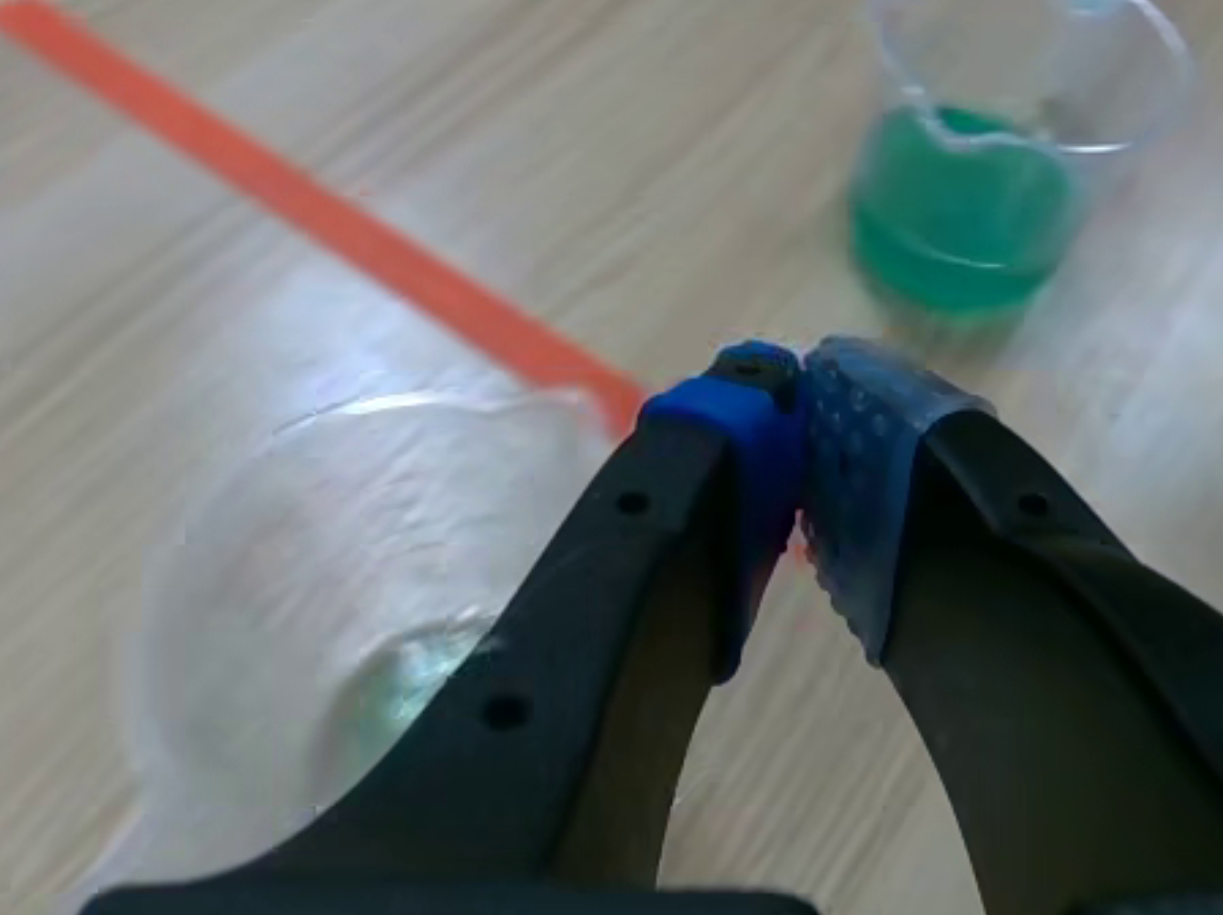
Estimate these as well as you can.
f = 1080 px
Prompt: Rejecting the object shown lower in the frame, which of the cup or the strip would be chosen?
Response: The cup.

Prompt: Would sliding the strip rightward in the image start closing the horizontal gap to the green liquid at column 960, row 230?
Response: Yes.

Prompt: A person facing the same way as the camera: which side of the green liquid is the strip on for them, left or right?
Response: Left.

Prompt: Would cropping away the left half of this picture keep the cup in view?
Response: Yes.

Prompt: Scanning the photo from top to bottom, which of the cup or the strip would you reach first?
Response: The cup.

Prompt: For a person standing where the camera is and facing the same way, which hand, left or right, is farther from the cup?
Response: Left.

